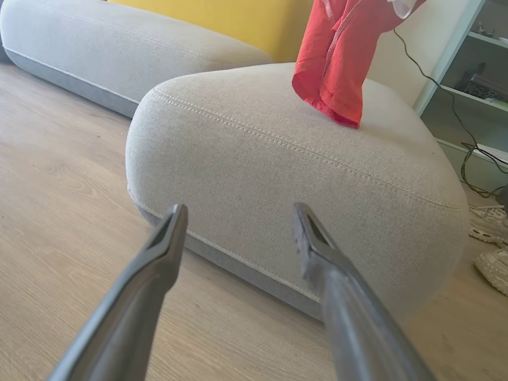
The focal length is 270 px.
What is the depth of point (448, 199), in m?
0.336
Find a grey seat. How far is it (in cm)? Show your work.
Pixel: (282, 170)
Opposite edges: (147, 93), (458, 260)
Span in the image = √((458 − 147)² + (260 − 93)²) = 353 px
Physical span ≈ 51.7 cm
Distance from the camera = focal length × physical span / span in the image = 270 × 51.7 / 353 = 39.5 cm
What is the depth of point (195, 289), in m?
0.506
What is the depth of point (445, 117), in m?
1.363
